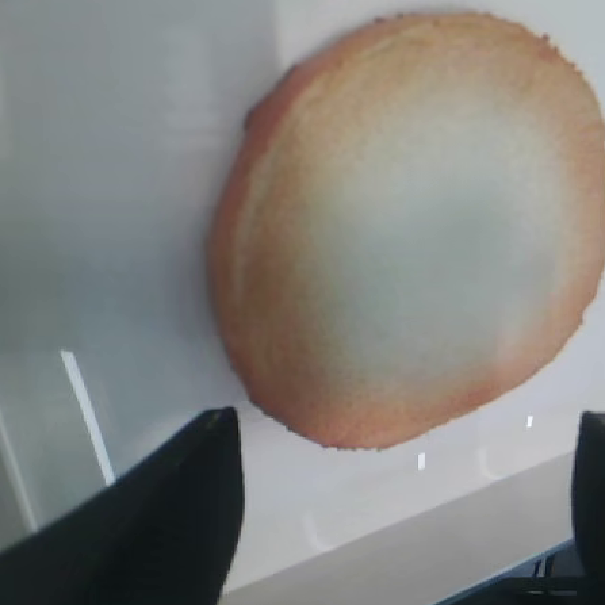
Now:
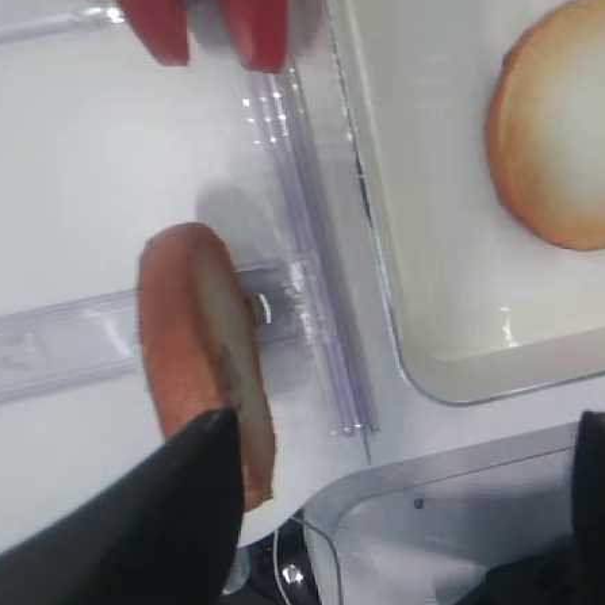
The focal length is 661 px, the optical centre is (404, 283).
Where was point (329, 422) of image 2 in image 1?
out of view
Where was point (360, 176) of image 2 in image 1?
out of view
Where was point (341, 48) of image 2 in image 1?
out of view
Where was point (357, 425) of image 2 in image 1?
out of view
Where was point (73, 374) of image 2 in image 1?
out of view
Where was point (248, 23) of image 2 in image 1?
out of view
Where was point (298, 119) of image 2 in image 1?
out of view
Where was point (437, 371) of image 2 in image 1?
out of view
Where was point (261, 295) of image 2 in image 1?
out of view
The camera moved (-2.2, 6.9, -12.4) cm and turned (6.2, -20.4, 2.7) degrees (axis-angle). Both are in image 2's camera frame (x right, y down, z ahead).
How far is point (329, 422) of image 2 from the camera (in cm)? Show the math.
In image 1: out of view, so can't triangulate
Estimated depth ≈ 29.5 cm
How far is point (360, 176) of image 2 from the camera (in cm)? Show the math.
In image 1: out of view, so can't triangulate
Estimated depth ≈ 26.3 cm
